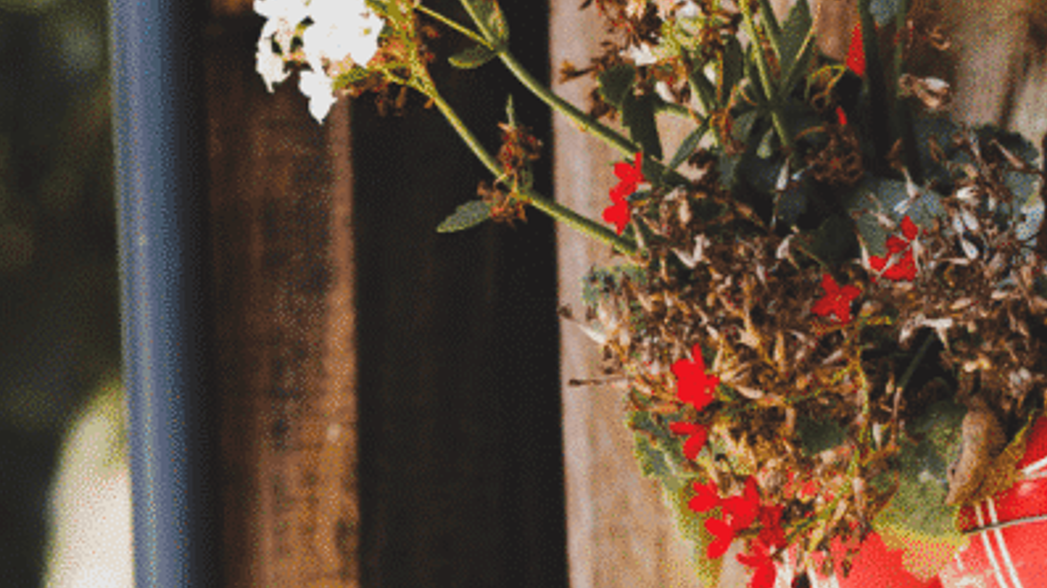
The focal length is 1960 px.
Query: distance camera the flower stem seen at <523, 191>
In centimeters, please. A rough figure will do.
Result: About 40 centimeters.
